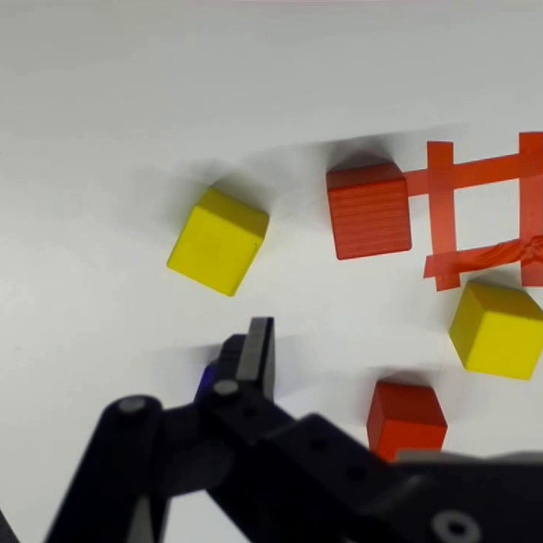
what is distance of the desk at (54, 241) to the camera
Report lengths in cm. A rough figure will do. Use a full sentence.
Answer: The desk at (54, 241) appears at a camera distance of 39 cm.
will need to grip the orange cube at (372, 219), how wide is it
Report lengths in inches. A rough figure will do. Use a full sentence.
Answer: The real width of the orange cube at (372, 219) is roughly 2 in.
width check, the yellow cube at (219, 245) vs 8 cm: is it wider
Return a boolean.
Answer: False
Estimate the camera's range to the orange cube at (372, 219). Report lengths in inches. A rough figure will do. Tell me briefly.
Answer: The depth of the orange cube at (372, 219) is 13 in.
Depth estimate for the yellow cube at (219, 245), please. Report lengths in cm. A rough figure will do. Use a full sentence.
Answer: The yellow cube at (219, 245) has a depth from the camera of 34 cm.
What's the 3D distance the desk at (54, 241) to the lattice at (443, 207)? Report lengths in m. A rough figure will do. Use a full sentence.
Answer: From the desk at (54, 241) to the lattice at (443, 207) it is 0.29 m.
